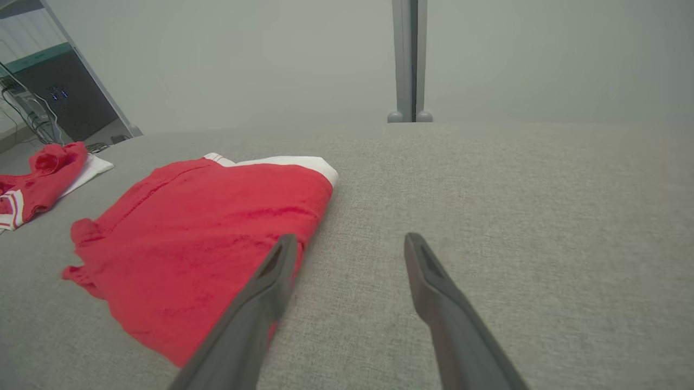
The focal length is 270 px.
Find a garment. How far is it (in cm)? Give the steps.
Pixel: (174, 248)
Edges: (110, 309), (295, 157)
Size in pixels = sqrt((295 - 110)^2 + (309 - 157)^2) = 239 px
Physical size: about 16.5 cm
Distance from the camera = focal length * physical size / size in pixels = 270 * 16.5 / 239 = 18.6 cm
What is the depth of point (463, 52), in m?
0.536
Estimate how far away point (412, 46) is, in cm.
57.0
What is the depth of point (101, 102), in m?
1.840
